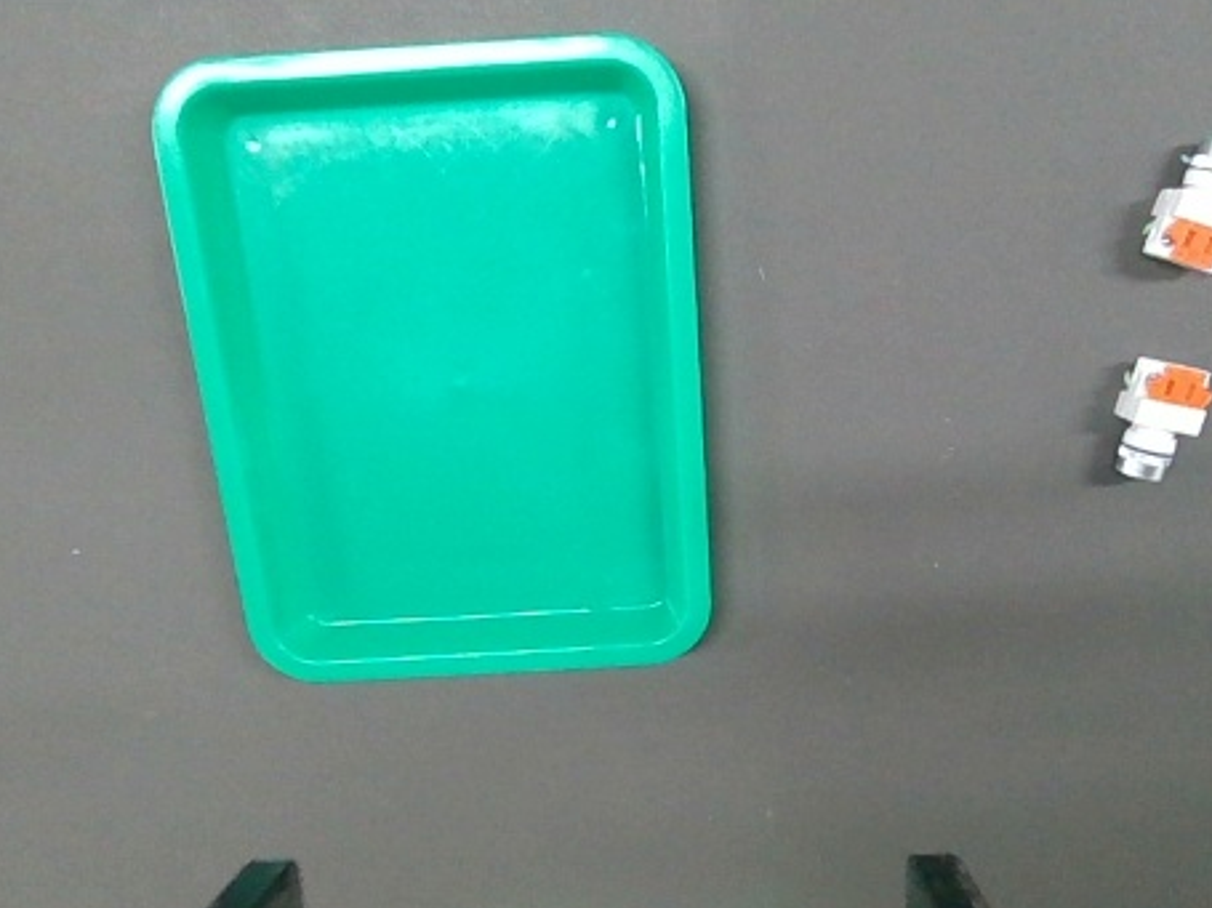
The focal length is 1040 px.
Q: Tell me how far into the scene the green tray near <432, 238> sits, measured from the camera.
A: 54.9 cm
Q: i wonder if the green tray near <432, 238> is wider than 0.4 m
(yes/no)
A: no
